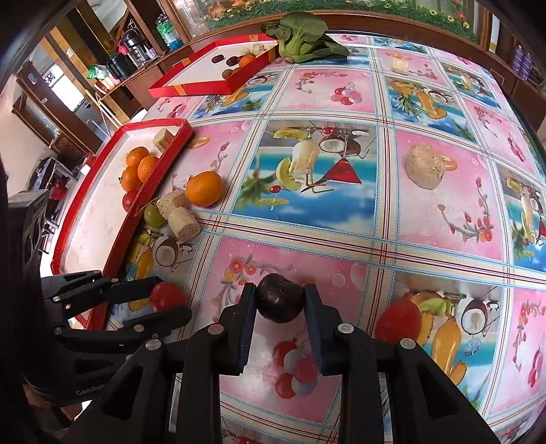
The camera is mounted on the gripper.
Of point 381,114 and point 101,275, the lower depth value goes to point 101,275.
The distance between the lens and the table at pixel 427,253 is 13.6 cm.
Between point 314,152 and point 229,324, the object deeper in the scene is point 314,152.
